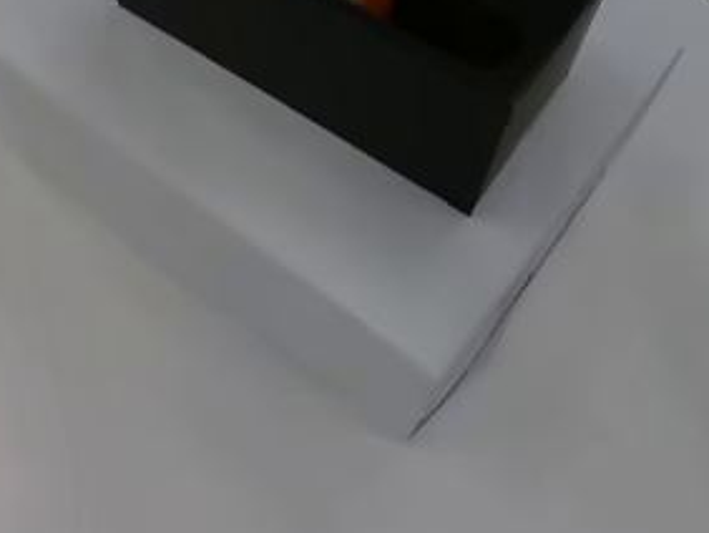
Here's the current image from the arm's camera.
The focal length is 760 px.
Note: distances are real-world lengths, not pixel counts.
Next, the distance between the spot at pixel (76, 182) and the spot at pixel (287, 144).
Approximately 144 millimetres
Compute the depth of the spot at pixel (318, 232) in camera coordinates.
Approximately 321 millimetres
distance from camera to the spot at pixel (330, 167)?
Approximately 334 millimetres
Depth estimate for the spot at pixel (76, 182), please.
Approximately 417 millimetres
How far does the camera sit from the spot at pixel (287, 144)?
Approximately 338 millimetres
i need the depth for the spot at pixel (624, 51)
Approximately 375 millimetres
